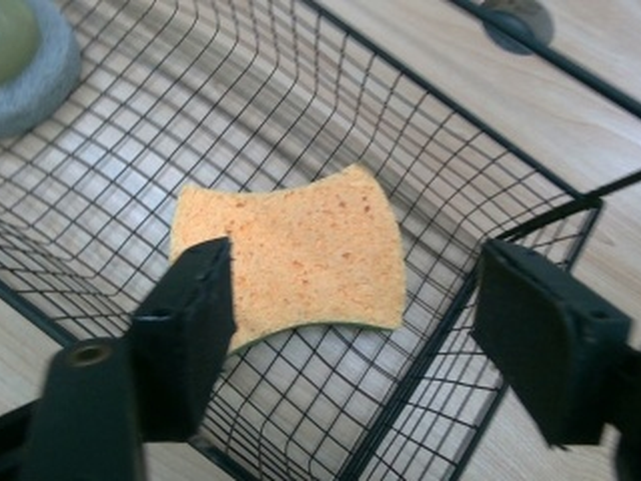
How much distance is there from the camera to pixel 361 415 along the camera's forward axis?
0.199 m

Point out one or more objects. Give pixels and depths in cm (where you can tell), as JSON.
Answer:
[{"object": "mesh", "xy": [195, 99]}, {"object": "sponge", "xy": [295, 249], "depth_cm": 18.8}]

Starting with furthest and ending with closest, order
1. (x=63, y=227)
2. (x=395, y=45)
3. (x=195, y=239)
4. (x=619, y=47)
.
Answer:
(x=619, y=47) → (x=395, y=45) → (x=63, y=227) → (x=195, y=239)

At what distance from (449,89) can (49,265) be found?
231 mm

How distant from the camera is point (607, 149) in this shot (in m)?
0.255

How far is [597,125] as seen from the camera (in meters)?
0.259

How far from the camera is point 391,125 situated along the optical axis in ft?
0.788

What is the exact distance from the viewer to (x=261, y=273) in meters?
0.184

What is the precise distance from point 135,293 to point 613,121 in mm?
286

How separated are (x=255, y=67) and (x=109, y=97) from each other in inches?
3.11

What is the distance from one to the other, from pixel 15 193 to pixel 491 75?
0.266 m

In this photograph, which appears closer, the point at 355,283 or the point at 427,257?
the point at 355,283

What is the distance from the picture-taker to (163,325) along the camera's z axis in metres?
0.066

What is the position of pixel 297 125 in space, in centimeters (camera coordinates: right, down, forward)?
(-1.2, -6.2, 23.5)

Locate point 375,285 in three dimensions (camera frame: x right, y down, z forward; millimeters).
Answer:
(24, 19, 187)

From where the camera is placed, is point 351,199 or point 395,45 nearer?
point 351,199

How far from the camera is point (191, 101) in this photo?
0.231m

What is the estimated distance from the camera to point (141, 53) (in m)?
0.235
